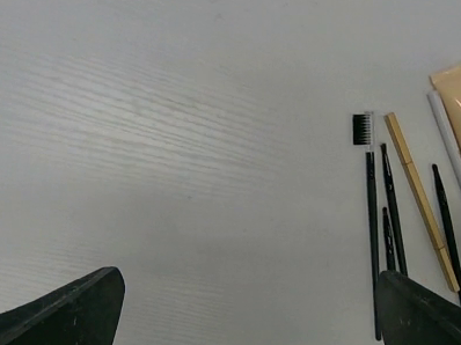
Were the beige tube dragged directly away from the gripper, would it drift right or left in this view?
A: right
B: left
A
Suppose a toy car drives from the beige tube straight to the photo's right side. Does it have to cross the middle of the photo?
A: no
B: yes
A
